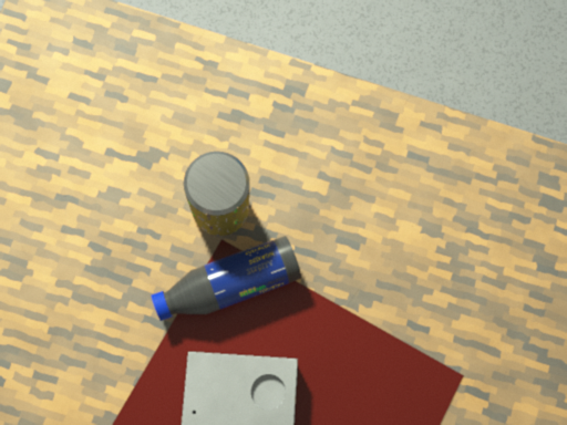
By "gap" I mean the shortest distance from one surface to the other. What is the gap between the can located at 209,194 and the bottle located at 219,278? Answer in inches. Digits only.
1.1

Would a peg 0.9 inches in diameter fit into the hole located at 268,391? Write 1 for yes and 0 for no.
1

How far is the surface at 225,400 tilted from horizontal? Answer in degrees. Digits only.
0

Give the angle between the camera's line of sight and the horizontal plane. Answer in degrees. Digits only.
77

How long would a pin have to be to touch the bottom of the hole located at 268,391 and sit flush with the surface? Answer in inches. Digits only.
0.3

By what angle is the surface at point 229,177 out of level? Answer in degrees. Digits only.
0

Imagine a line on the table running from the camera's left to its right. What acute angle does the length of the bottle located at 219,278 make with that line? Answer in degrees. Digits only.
21

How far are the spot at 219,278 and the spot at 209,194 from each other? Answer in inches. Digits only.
4.0

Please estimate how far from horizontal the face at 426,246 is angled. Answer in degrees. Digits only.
0

